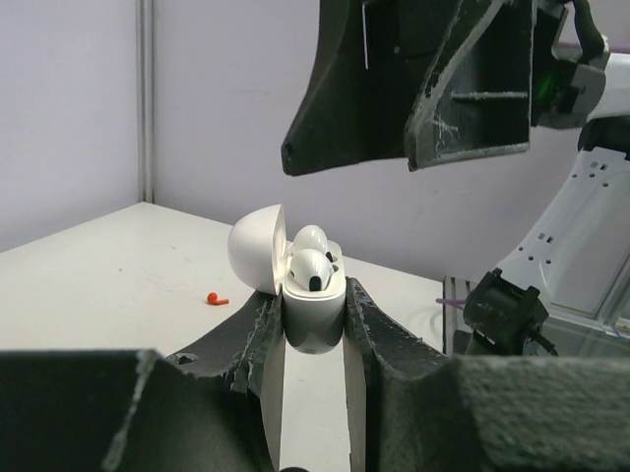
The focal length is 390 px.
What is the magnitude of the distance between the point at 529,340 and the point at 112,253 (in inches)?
25.58

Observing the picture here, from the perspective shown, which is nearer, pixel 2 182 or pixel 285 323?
pixel 285 323

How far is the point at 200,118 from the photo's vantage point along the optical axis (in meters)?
0.848

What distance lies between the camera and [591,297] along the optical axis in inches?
28.75

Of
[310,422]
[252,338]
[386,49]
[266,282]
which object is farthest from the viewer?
[310,422]

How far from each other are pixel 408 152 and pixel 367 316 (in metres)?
0.058

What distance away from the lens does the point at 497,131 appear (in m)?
0.164

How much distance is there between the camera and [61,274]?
0.584m

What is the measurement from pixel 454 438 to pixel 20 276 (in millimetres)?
696

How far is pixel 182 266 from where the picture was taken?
66.6 cm

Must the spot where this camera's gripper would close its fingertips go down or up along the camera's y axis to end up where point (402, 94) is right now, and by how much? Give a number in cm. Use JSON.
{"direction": "up", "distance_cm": 9.2}

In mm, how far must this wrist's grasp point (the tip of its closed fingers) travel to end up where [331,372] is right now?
368

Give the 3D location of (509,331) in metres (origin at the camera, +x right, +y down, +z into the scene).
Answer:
(0.220, 0.105, 0.435)

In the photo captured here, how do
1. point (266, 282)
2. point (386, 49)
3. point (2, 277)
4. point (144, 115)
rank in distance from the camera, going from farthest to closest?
1. point (144, 115)
2. point (2, 277)
3. point (386, 49)
4. point (266, 282)

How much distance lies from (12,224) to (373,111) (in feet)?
2.291

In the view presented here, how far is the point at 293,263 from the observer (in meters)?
0.124

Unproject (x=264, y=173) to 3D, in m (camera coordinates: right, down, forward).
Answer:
(-0.112, -0.145, 0.845)

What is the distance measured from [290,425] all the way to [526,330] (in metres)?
0.283

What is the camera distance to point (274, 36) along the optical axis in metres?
0.748

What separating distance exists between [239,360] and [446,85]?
0.117m

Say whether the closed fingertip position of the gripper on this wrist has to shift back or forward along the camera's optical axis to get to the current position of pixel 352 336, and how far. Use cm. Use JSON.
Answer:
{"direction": "back", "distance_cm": 4.9}

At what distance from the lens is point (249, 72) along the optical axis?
0.784 meters

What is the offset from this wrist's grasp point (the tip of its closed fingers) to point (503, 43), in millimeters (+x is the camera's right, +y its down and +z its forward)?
(79, -101, 12)

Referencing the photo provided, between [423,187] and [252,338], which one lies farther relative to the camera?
[423,187]

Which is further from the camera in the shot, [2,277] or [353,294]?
[2,277]

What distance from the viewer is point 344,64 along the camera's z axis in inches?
7.25

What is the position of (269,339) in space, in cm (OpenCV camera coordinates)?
(-1.1, 2.4, 9.2)
